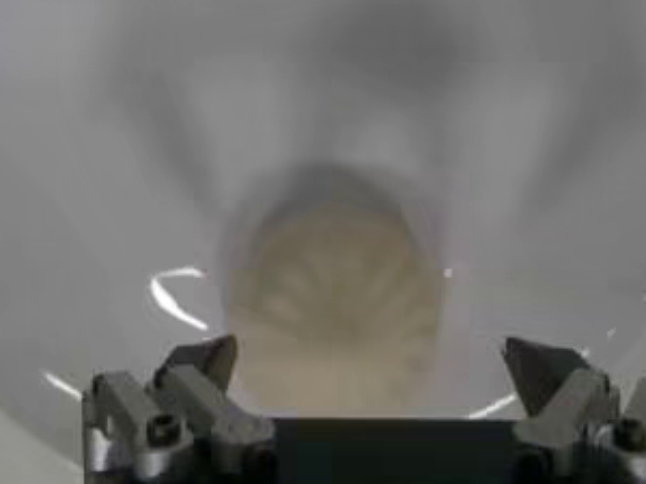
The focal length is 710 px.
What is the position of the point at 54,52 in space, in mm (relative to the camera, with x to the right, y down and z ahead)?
(-101, -72, 263)

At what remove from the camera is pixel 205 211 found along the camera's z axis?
0.923 feet

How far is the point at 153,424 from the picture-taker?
15.3 centimetres

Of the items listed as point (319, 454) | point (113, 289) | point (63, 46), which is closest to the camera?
point (319, 454)

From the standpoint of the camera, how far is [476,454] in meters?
0.156

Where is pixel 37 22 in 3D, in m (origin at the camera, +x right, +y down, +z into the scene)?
(-0.107, -0.082, 0.260)

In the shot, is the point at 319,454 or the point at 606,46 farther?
the point at 606,46

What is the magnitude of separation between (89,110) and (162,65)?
0.108 ft

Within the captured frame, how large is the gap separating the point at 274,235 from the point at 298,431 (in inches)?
4.62

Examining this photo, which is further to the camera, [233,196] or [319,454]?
[233,196]

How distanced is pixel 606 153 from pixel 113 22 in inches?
7.83

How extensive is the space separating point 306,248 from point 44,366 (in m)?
0.113

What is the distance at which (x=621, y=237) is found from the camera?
28.0cm

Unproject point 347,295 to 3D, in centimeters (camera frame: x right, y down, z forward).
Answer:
(0.9, 1.9, 25.6)

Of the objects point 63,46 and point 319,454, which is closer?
point 319,454

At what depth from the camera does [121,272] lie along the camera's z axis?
0.283m

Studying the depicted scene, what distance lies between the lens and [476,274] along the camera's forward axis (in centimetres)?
28.8

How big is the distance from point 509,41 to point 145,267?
16.9 cm

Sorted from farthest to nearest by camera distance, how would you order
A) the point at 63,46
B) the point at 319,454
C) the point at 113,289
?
the point at 113,289 → the point at 63,46 → the point at 319,454

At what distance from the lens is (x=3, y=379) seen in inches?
10.76

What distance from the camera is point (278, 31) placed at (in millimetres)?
268

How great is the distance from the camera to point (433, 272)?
28.5 centimetres
